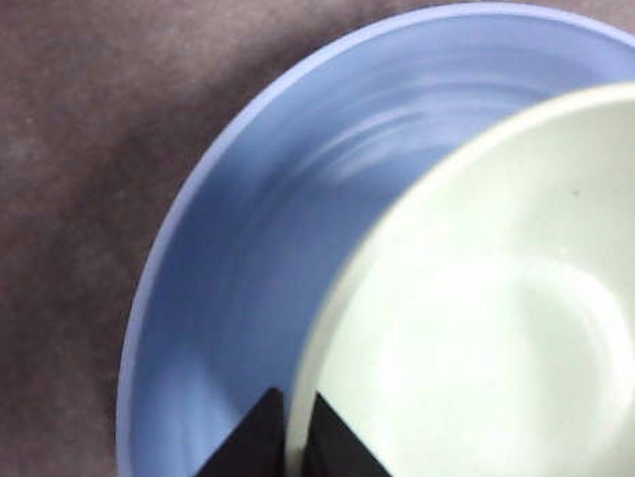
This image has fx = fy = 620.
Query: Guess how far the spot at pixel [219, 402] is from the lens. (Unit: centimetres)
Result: 14.8 centimetres
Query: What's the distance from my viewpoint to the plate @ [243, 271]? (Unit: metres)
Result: 0.154 metres
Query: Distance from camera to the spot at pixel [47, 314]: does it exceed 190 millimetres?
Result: no
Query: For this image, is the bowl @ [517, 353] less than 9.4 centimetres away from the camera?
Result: no
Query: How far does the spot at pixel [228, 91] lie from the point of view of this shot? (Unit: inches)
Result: 6.6 inches
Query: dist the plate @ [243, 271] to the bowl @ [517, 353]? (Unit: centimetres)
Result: 7.1 centimetres
